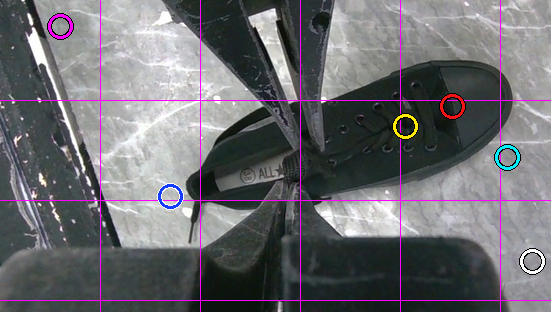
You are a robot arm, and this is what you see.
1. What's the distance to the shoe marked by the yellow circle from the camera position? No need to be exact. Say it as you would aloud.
two hundred forty-seven millimetres
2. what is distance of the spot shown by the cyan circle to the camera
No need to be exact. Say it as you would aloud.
two hundred eighty millimetres
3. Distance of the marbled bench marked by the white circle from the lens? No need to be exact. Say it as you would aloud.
two hundred eighty-three millimetres
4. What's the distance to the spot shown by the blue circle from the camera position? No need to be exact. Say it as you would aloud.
three hundred twenty-seven millimetres
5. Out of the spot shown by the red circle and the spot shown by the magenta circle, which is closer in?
the spot shown by the red circle
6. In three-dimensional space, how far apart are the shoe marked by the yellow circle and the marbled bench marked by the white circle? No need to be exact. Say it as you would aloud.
one hundred seventy-seven millimetres
